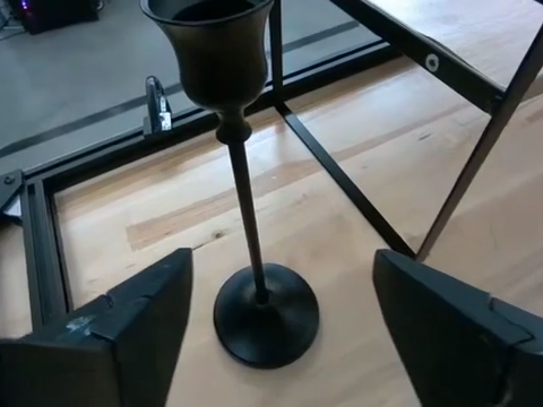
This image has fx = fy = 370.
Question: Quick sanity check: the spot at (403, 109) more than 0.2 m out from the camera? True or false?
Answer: True.

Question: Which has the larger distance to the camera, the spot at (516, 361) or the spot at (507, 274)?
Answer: The spot at (507, 274).

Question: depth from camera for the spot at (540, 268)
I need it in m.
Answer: Maybe 0.265 m.

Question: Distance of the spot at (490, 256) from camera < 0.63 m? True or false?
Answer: True.

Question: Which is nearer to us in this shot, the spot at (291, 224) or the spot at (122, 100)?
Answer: The spot at (291, 224) is in front.

